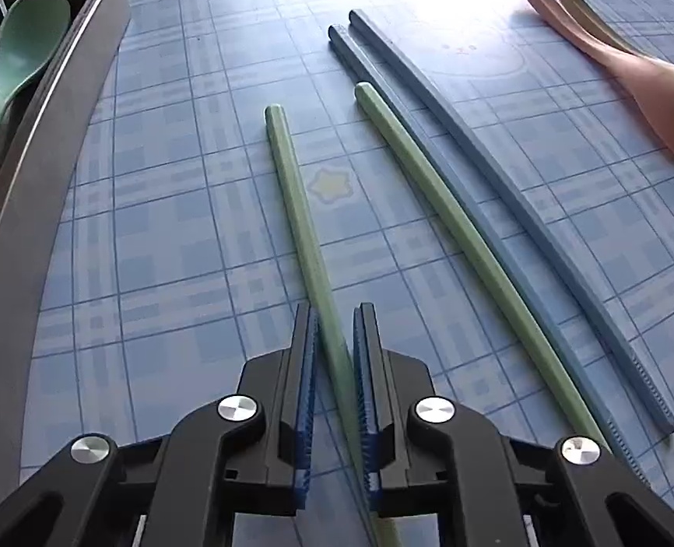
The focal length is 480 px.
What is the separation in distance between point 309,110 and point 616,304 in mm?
135

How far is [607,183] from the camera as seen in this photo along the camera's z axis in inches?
6.55

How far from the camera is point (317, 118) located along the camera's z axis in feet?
0.58

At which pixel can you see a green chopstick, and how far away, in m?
(307, 241), 0.147 m

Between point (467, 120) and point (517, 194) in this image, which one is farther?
point (467, 120)

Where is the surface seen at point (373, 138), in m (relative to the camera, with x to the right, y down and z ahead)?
(0.014, -0.050, 0.174)

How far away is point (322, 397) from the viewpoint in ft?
0.41

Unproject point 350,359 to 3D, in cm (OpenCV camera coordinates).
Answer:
(0.4, 2.4, 13.1)

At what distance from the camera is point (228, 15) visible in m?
0.22

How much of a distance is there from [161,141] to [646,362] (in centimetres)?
19.0

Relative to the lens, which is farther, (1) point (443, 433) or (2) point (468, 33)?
(2) point (468, 33)

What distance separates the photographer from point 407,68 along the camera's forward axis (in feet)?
0.62

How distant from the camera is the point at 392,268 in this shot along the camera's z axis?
14.6 cm

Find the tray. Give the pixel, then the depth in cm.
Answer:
(52, 143), 13.7 cm

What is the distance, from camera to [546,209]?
0.522 feet

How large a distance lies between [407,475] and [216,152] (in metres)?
0.14

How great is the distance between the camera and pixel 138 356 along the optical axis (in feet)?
0.42

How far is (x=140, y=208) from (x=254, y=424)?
10.4 cm

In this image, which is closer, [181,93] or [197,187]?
[197,187]
